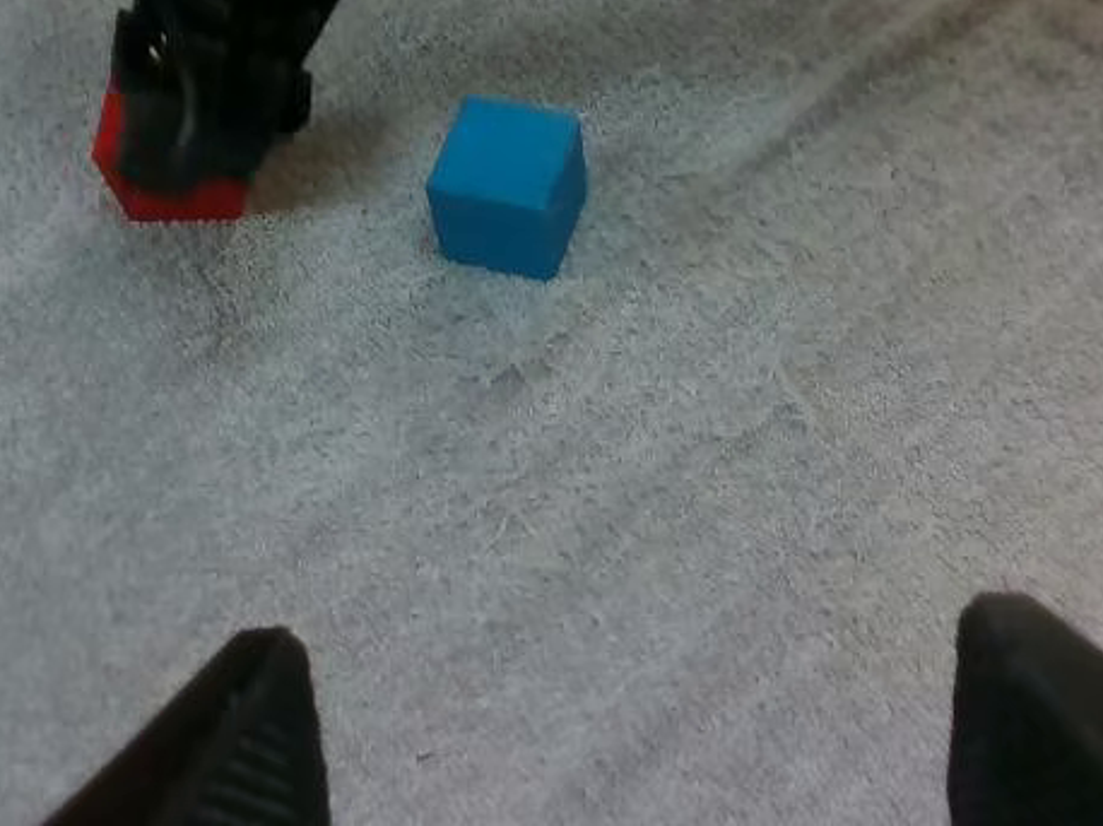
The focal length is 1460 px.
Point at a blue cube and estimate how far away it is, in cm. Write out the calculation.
Pixel: (511, 181)
Edges: (490, 269), (524, 104)
Size in the image = √((524 − 490)² + (269 − 104)²) = 168 px
Real size ≈ 5.5 cm
Depth = focal length × real size ÷ size in the image = 1460 × 5.5 ÷ 168 = 47.8 cm
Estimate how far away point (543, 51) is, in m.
0.53
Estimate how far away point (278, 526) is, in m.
0.43
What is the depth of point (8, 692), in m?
0.41
